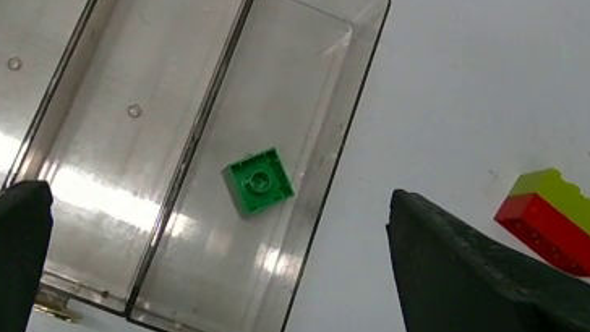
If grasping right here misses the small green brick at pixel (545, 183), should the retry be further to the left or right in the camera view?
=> Right.
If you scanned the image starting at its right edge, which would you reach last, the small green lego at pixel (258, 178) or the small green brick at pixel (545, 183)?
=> The small green lego.
